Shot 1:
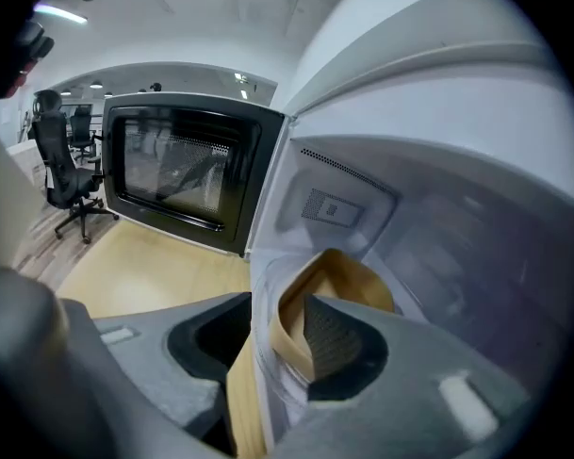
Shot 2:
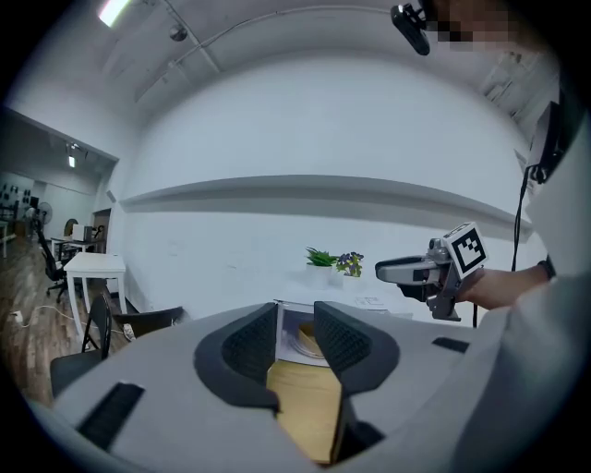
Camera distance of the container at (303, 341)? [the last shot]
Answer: The estimated depth of the container at (303, 341) from the camera is 0.453 m.
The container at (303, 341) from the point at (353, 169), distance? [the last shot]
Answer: Measured point to point, the container at (303, 341) and the point at (353, 169) are 0.749 m apart.
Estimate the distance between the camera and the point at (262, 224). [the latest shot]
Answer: Seen from the camera, the point at (262, 224) lies at a depth of 0.811 m.
